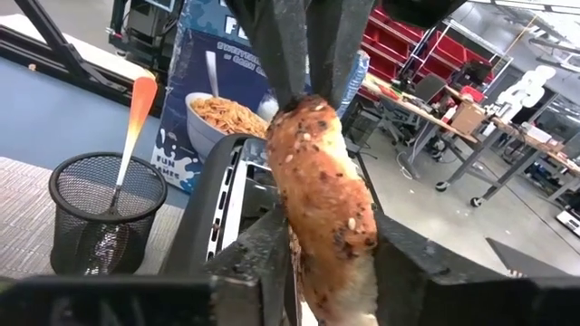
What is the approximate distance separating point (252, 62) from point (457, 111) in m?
3.228

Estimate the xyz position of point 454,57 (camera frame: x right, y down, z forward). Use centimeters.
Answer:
(209.8, -137.4, 370.2)

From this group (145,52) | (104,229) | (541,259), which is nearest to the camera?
(104,229)

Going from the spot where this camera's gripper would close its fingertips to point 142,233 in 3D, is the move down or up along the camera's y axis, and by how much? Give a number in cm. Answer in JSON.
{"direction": "down", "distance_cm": 4.6}

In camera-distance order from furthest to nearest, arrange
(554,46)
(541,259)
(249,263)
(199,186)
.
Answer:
1. (554,46)
2. (541,259)
3. (199,186)
4. (249,263)

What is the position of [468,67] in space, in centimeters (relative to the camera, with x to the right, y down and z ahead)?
(226.6, -123.7, 367.2)

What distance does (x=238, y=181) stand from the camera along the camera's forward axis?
0.662 feet

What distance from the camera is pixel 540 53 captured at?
13.719ft

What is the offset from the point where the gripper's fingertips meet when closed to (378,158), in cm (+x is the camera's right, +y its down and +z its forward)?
(96.7, -8.3, 314.3)

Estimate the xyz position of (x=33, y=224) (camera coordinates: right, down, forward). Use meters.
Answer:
(-0.259, 0.060, 0.290)

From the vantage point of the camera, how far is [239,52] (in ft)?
1.075

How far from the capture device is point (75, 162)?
0.256 meters

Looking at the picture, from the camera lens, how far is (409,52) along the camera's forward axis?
350.8cm

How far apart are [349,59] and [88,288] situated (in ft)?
0.324

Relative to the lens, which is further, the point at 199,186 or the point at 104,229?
the point at 104,229

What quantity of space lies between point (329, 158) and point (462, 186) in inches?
171.50

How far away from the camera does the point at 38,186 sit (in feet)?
1.066

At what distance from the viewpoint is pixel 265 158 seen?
0.242 m

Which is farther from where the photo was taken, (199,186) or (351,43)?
(199,186)

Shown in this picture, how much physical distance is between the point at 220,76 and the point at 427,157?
4326 millimetres

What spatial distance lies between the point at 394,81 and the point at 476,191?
6.083 feet

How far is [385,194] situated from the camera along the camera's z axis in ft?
8.630

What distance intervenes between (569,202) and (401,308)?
6.340 m

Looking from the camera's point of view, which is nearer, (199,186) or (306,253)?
(306,253)

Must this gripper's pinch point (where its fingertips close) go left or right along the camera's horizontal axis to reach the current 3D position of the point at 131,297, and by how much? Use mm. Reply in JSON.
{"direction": "left", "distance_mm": 29}

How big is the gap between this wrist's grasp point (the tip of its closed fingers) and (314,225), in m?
0.025

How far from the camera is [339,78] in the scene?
0.102 metres
